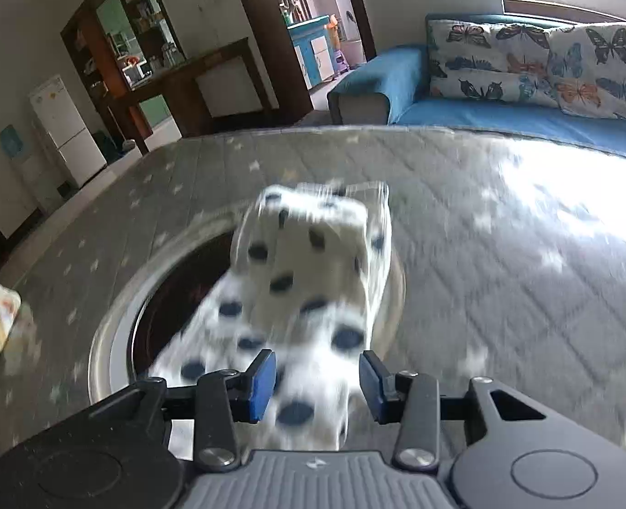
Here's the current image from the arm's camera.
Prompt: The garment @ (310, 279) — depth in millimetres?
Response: 279

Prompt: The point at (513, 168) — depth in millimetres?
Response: 345

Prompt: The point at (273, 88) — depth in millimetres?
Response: 2596

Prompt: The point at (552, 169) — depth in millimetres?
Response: 325

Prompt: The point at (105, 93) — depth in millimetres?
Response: 3746

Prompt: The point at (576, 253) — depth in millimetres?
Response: 235

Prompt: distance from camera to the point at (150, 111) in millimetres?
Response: 3783

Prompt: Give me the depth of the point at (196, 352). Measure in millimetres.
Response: 269

